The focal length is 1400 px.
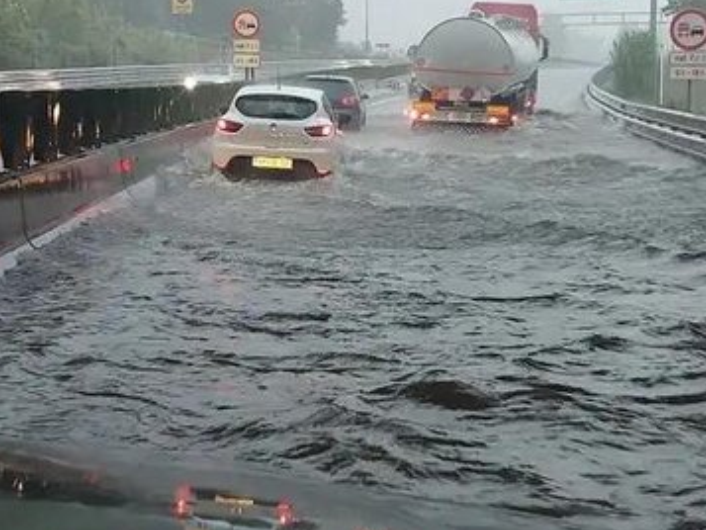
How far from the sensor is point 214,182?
1861 cm

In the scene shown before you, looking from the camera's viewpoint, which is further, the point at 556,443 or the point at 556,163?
the point at 556,163

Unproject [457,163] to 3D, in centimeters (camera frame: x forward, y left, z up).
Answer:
(2488, -187, 181)

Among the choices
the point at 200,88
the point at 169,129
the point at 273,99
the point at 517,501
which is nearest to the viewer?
the point at 517,501

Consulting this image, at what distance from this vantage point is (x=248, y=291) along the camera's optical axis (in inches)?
414

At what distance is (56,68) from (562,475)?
69.6 meters

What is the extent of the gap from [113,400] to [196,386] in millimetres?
521

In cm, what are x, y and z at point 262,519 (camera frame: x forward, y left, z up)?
(278, 18, -50)

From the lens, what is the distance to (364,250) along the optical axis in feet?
43.0

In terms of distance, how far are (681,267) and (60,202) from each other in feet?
20.6

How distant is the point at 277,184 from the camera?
18.4m

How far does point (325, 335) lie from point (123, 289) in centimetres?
221

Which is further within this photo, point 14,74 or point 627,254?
point 14,74

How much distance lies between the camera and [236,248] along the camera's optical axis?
12864 mm

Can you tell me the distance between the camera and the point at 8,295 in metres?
10.1

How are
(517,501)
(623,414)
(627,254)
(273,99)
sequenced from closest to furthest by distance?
(517,501) → (623,414) → (627,254) → (273,99)

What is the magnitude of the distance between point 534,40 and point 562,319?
127 feet

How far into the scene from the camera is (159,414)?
6.79 meters

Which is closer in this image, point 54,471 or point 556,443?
point 54,471

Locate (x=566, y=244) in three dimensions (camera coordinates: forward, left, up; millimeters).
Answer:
(13809, -2111, 205)

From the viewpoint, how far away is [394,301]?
10252mm

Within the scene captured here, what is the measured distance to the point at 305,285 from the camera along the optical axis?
1091cm

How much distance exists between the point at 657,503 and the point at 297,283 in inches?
229
